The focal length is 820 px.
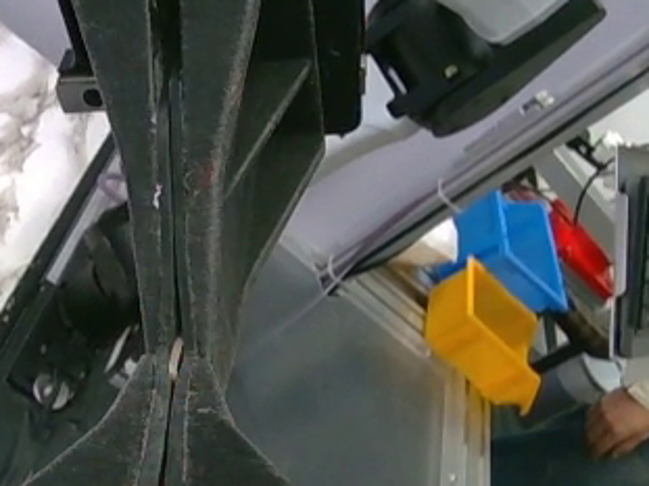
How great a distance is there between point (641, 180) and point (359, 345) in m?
0.394

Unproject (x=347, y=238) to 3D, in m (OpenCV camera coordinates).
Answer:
(0.024, -0.004, 0.977)

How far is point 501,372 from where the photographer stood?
1080 millimetres

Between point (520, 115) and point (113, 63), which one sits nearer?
point (113, 63)

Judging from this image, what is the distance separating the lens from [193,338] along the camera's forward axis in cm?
14.6

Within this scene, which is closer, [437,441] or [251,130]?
[251,130]

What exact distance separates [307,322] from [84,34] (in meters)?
0.786

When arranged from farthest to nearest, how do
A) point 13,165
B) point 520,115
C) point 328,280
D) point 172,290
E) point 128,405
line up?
point 328,280 > point 520,115 > point 13,165 > point 172,290 > point 128,405

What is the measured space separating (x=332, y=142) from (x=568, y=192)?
1.322 ft

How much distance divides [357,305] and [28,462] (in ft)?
1.668

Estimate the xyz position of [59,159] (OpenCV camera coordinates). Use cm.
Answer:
(-25.7, -8.1, 77.0)

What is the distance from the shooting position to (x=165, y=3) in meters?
0.155

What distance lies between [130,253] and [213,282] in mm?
464

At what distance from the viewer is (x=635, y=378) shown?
69.2cm

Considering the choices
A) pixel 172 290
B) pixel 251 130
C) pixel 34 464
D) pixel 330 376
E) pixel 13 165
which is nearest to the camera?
pixel 172 290

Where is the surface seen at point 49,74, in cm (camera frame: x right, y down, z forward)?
(-28.4, -17.5, 82.0)

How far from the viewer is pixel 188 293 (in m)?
0.147

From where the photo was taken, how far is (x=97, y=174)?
0.796 metres

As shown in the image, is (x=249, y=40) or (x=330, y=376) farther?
(x=330, y=376)

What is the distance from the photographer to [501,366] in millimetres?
1073

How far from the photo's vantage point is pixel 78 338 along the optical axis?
2.190 feet

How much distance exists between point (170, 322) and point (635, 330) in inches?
23.63

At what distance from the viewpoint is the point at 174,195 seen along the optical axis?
0.148 meters
